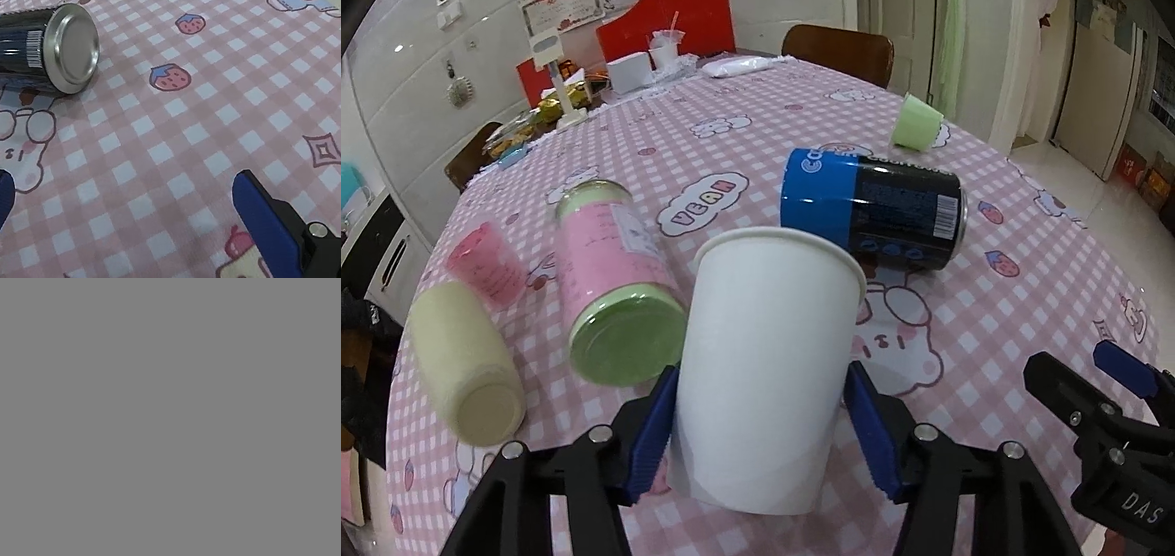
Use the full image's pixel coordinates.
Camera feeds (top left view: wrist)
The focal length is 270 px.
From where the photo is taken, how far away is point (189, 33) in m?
0.21

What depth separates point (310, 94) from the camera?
165 mm

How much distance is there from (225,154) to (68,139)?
10.2 centimetres

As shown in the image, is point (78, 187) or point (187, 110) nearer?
point (78, 187)

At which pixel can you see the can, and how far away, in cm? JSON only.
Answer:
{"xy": [35, 54], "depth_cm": 15.0}

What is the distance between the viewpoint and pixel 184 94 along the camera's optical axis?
0.18m

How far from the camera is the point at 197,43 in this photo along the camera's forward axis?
0.21 m

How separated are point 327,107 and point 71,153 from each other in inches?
6.68

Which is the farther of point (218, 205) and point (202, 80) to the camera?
point (202, 80)

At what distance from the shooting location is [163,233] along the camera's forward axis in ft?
0.44

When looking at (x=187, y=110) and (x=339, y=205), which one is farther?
(x=187, y=110)

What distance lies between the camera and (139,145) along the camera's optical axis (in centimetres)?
16.5

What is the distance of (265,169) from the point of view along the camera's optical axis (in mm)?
145

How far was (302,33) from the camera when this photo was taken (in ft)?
0.65

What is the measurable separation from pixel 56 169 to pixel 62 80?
6.0 cm

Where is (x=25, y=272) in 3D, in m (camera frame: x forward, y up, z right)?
(0.127, -0.080, -0.077)

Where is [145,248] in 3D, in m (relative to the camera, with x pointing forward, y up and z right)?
(0.131, -0.056, -0.011)

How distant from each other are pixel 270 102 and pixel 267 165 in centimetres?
4.4
